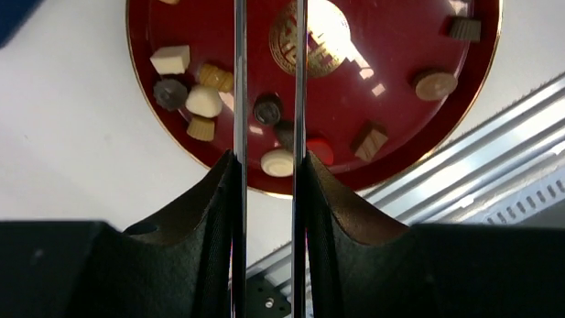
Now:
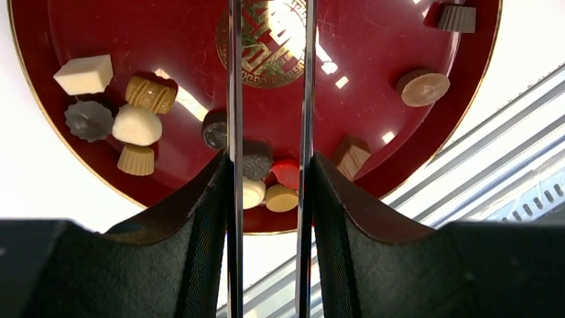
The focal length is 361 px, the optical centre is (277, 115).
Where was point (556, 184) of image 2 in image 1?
[558, 180]
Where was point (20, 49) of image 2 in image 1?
[129, 37]
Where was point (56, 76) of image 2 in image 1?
[151, 58]
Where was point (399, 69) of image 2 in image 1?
[416, 68]
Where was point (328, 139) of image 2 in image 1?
[353, 123]
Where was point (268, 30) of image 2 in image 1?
[310, 32]
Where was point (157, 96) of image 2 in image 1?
[221, 79]
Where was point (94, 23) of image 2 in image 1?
[180, 21]
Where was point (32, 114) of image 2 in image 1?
[127, 87]
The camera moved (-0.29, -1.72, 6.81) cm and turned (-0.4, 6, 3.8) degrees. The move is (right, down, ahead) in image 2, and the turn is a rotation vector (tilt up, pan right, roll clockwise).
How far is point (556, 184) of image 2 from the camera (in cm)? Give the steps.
Same point in image 1: (558, 180)
Lens distortion: small
Corrected for the turn = (558, 180) rotated by (0.4, -6, -3.8) degrees = (505, 157)
Shift in x = 505 - 556 = -51 px
Pixels from centre = 505 - 277 = 228 px
Depth = (focal length × move right - pixels from centre × move ahead) / shift = (361 × (-0.29) - 228 × 6.81) / (-51) = (-104.69 - 1552.68) / (-51) = -1657.37 / (-51) = 32.5 cm
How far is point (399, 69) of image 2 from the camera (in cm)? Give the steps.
Same point in image 1: (416, 68)
Lens distortion: small
Corrected for the turn = (416, 68) rotated by (0.4, -6, -3.8) degrees = (371, 59)
Shift in x = 371 - 399 = -28 px
Pixels from centre = 371 - 277 = 94 px
Depth = (focal length × move right - pixels from centre × move ahead) / shift = (361 × (-0.29) - 94 × 6.81) / (-28) = (-104.69 - 640.14) / (-28) = -744.83 / (-28) = 26.6 cm
